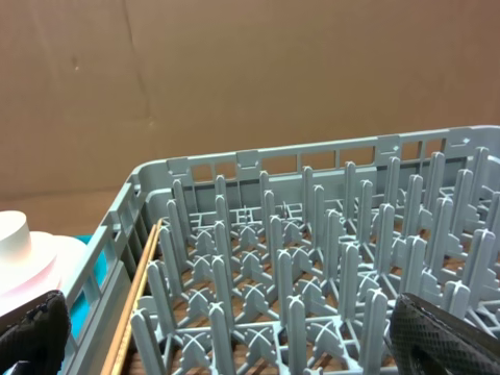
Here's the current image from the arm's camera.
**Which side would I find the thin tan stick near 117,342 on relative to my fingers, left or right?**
left

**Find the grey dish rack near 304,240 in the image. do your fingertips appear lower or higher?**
lower

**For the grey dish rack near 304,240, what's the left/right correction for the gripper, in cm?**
9.2 cm to the right

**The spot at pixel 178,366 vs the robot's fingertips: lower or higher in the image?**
lower

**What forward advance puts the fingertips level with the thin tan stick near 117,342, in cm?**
13.0 cm

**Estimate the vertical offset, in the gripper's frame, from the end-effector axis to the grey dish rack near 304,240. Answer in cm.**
16.3 cm down

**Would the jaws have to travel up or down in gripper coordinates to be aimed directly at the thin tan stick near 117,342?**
down

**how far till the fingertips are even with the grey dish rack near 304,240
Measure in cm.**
28.1 cm

